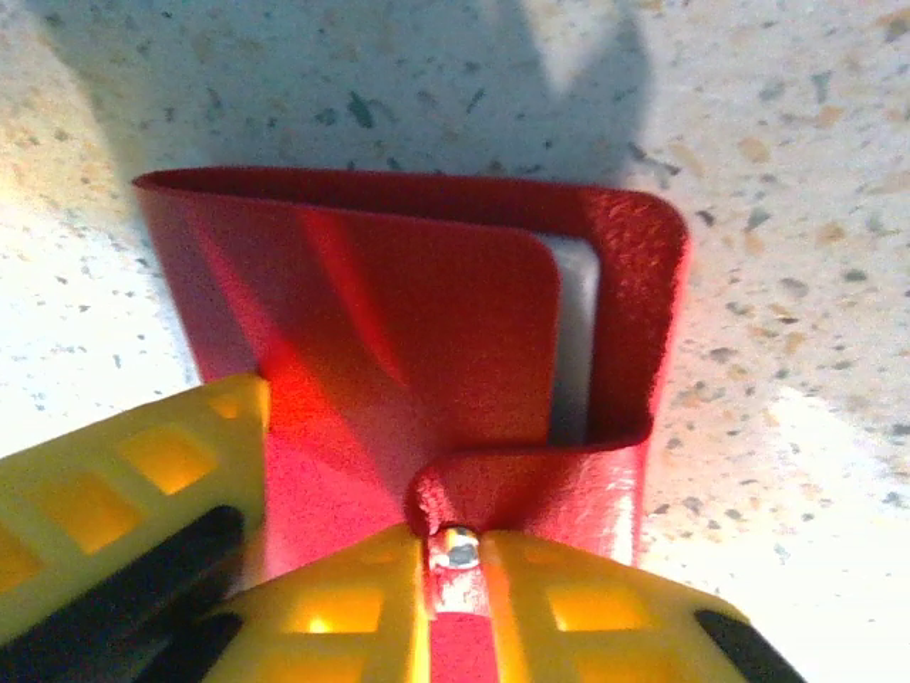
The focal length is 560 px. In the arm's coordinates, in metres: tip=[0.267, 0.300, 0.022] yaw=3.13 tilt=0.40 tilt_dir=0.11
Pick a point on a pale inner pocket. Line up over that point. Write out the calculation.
Pale inner pocket: pixel (572, 342)
Where the gripper would land: (465, 554)
Offset right in the image: about 0.014 m
Offset up in the image: about 0.040 m
Image right, in the arm's axes = (cos(yaw), sin(yaw)) = (cos(3.13), sin(3.13)) = (-1.000, 0.012)
Image up, in the arm's axes = (-sin(yaw), cos(yaw)) = (-0.012, -1.000)
Move = offset right * image right + offset up * image up = 0.014 * (-1.000, 0.012) + 0.040 * (-0.012, -1.000) = (-0.014, -0.040) m
New position = tip + move = (0.267, 0.300) + (-0.014, -0.040) = (0.253, 0.260) m
Distance to move = sqrt((-0.014)^2 + (-0.040)^2) = 0.042 m
Lined up before moving (within 0.02 m)? 0.042 >= 0.02, so no
